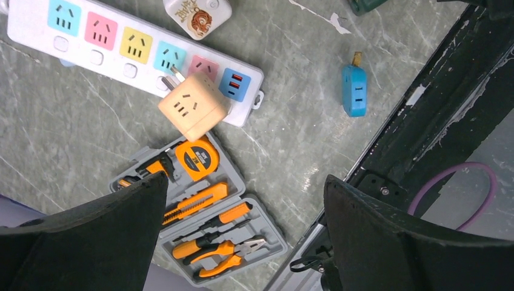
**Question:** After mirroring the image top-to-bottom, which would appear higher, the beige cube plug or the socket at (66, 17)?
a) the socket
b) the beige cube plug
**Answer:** b

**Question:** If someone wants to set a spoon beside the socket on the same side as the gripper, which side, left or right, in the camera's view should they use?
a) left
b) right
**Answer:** b

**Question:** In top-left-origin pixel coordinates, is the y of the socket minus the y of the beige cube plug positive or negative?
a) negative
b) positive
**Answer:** a

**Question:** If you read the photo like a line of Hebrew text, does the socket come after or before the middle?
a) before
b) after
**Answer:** b

